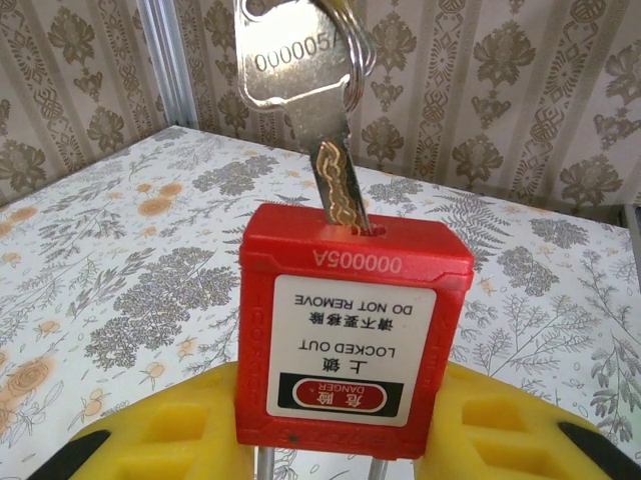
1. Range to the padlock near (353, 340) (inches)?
2.6 in
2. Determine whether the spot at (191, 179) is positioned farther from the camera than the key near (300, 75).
Yes
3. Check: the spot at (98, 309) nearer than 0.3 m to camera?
No
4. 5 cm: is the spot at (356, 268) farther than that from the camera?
Yes
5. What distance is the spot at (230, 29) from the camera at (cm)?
60.6 cm
